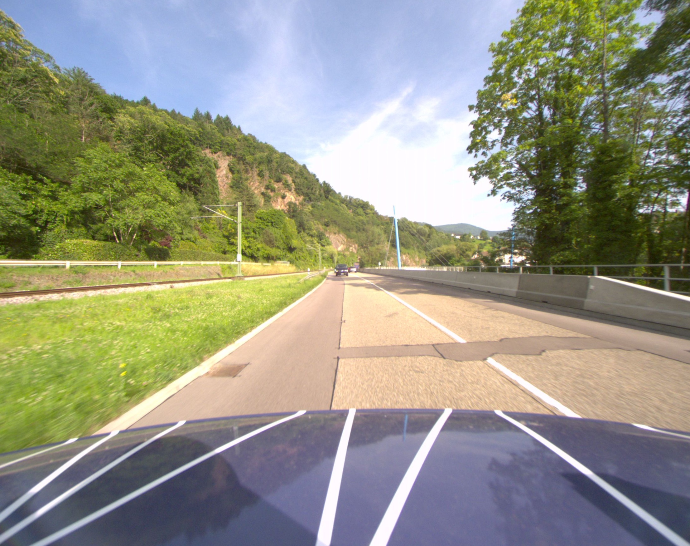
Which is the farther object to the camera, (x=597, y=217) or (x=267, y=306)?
(x=597, y=217)

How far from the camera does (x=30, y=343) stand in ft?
18.9

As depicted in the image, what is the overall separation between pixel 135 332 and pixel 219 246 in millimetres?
51812

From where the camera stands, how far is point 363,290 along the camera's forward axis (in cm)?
1821

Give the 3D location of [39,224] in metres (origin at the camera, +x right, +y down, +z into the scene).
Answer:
(-26.19, -4.19, 25.05)

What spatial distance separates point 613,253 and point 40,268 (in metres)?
30.3

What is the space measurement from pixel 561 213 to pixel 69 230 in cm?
3996

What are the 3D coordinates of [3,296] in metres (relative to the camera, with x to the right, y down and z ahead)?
(-15.56, 1.07, 13.41)

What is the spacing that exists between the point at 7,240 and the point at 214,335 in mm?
29771

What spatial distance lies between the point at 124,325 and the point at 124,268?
20.9 meters

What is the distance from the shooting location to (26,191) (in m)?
24.4

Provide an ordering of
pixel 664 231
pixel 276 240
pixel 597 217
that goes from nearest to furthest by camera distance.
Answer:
pixel 597 217 < pixel 664 231 < pixel 276 240

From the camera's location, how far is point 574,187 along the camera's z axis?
15.9m

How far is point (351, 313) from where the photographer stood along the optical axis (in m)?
10.0

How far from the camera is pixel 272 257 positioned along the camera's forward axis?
2741 inches

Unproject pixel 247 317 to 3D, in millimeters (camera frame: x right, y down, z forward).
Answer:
(-2921, 1328, 8607)

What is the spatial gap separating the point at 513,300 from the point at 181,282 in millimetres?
23558

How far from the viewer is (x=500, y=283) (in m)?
11.7

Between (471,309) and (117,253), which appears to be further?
(117,253)

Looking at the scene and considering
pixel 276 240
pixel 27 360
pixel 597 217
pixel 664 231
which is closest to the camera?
pixel 27 360

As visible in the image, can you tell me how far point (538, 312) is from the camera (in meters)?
8.79

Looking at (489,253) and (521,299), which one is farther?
(489,253)

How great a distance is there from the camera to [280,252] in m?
74.1
